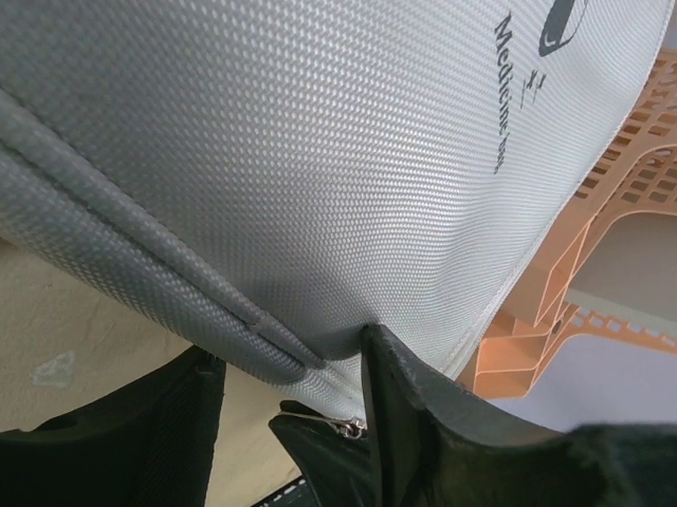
Query: what is distance of pixel (284, 30) to the camera
Measure in meters. Reply in plain English.
Result: I'd estimate 0.082 metres.
Query: Estimate depth: pixel (653, 269). Measure in meters. Reply in plain English.
Result: About 0.427 metres.
Query: Give me the range from the camera to pixel (668, 89). Measure in meters. Reply in plain English.
Result: Pixel (668, 89) sits about 0.441 metres away.
